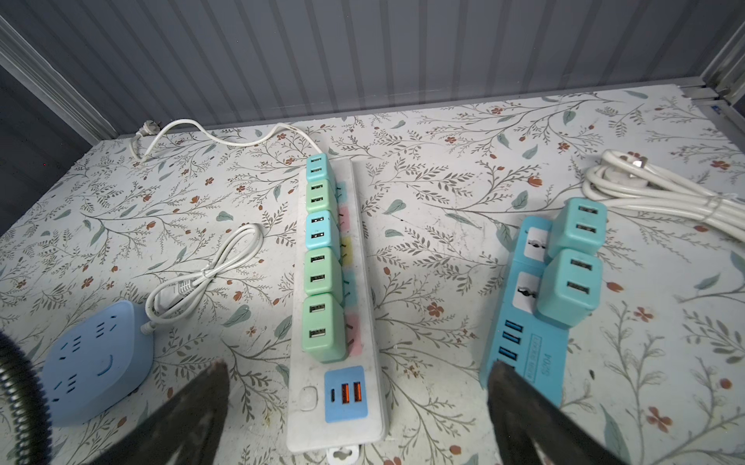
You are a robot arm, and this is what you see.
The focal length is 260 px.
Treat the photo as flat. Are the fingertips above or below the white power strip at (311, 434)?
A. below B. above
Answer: B
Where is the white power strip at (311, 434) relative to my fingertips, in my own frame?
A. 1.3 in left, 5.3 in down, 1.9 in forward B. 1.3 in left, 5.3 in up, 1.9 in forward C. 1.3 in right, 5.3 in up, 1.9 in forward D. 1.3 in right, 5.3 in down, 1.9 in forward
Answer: A
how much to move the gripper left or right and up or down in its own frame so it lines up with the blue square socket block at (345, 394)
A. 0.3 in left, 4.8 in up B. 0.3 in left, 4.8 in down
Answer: B
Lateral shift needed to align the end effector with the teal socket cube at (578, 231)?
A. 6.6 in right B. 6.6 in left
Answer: A
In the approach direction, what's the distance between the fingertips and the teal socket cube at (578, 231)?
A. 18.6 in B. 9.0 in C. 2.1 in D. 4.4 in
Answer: D
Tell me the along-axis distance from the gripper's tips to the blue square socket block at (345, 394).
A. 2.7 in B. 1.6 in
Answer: A
